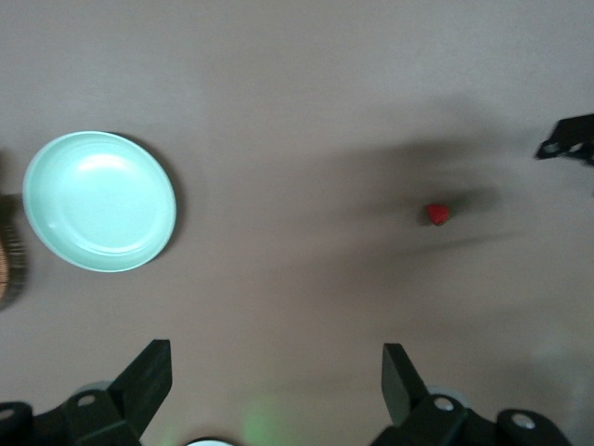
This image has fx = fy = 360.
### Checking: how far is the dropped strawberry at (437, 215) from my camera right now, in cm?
54 centimetres.

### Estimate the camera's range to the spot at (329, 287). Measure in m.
0.58 metres.

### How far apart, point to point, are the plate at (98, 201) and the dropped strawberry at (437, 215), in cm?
50 centimetres.

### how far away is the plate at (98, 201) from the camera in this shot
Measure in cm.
51 centimetres.

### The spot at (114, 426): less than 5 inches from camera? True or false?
True.

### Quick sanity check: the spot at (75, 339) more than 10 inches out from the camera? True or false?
True.

